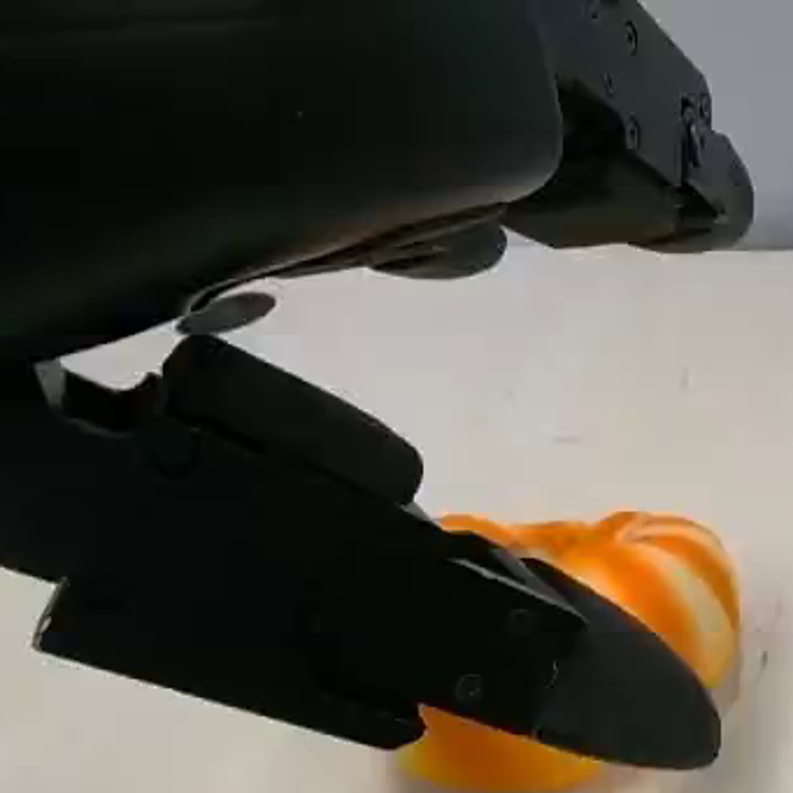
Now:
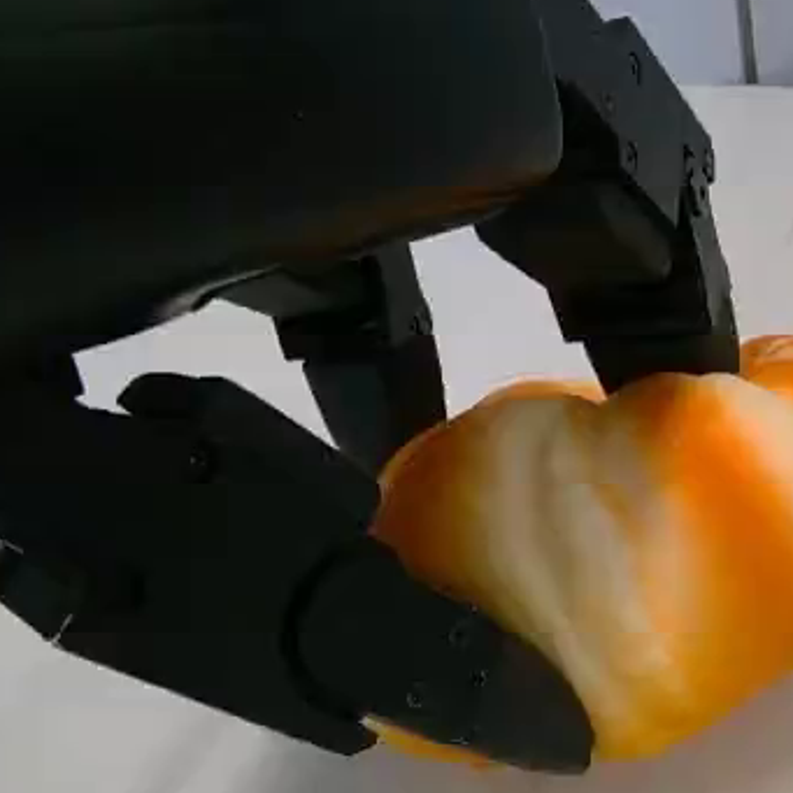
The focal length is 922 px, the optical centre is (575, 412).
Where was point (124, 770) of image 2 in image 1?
out of view
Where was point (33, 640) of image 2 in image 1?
[94, 750]
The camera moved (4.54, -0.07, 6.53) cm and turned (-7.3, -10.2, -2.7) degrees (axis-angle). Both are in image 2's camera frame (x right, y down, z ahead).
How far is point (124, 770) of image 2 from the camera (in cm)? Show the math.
In image 1: out of view, so can't triangulate
Depth by eye ≈ 19.6 cm
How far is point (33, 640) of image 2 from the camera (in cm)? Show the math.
In image 1: (94, 750)
Lens distortion: small
Without the rotation = (94, 750) rotated by (7.3, 10.2, 2.7) degrees = (288, 586)
Parallax in x = 288 - 33 = 255 px
Pixels from centre = 288 - 575 = -287 px
Depth = (focal length * move right - pixels from centre * move ahead) / parallax = (922 * 4.54 - (-287) * 6.53) / 255 = (4185.88 - (-1874.11)) / 255 = 6059.99 / 255 = 23.8 cm
